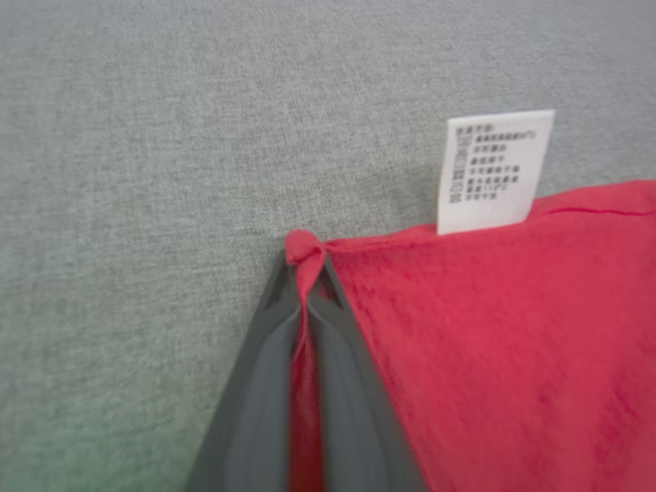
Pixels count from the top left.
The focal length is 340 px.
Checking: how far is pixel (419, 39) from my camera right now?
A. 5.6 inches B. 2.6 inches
A

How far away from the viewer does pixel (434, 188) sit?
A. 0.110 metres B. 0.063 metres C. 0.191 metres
A

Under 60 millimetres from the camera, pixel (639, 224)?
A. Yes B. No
B

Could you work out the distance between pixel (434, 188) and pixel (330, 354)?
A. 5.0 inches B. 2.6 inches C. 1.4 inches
B

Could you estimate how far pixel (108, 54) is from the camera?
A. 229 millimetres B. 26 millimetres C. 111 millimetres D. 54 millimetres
C

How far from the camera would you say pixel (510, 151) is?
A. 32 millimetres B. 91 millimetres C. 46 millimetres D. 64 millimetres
B

